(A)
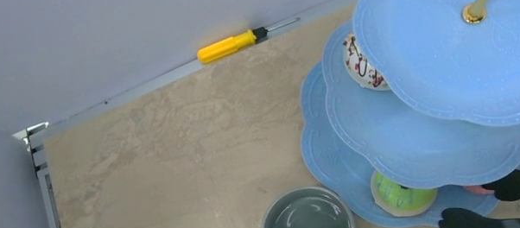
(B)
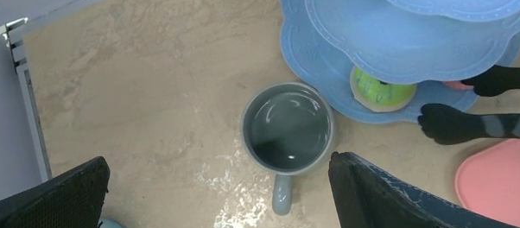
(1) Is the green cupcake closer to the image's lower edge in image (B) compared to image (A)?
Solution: No
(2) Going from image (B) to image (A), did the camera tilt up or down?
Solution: Up
